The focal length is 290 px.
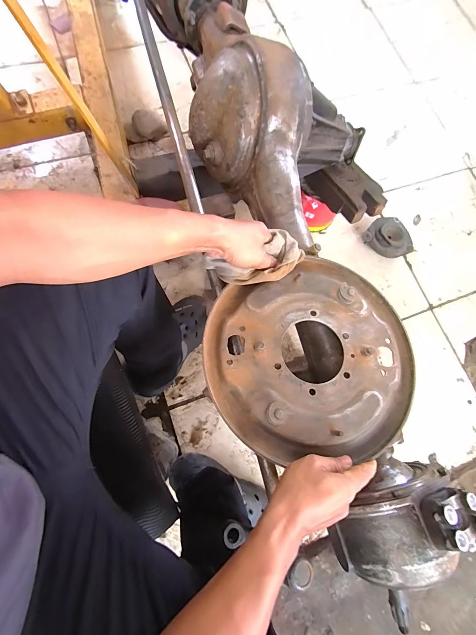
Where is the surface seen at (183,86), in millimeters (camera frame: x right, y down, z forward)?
(-184, -777, 960)

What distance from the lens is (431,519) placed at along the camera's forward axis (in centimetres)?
33.4

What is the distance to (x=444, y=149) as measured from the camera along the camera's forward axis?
0.959 m

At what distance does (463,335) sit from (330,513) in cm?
75.5

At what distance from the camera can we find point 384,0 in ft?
3.452

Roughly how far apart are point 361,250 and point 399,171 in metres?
0.319

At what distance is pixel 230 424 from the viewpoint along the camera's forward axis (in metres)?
0.368

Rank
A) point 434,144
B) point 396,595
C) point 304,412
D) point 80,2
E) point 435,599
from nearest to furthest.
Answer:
point 304,412, point 396,595, point 435,599, point 80,2, point 434,144

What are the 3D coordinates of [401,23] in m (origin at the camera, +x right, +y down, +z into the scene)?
(0.588, -1.055, 1.026)

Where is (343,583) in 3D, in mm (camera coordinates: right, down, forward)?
(229, 580, 622)

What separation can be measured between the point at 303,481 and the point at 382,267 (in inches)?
28.67

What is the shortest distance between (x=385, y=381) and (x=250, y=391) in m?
0.192

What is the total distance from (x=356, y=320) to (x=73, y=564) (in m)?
0.449

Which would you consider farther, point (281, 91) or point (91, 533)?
point (281, 91)

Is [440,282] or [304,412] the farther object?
[440,282]

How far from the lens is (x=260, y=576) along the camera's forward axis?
0.844 ft

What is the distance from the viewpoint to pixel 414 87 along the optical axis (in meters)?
1.000

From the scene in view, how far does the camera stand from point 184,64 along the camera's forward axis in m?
0.973

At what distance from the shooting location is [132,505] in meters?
0.454

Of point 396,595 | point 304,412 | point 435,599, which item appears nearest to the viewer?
point 304,412

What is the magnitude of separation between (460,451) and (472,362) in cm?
24.1

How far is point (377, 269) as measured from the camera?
853mm
